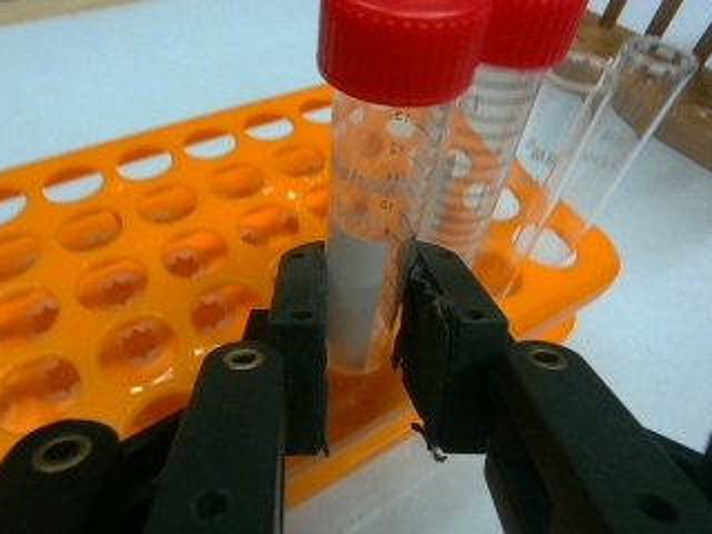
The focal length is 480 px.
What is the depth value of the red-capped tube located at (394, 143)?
Roughly 0.058 metres.
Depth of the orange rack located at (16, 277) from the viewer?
It's 0.118 metres away.
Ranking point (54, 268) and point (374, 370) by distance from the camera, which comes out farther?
Point (54, 268) is deeper.
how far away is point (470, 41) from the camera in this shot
Roughly 0.050 metres.
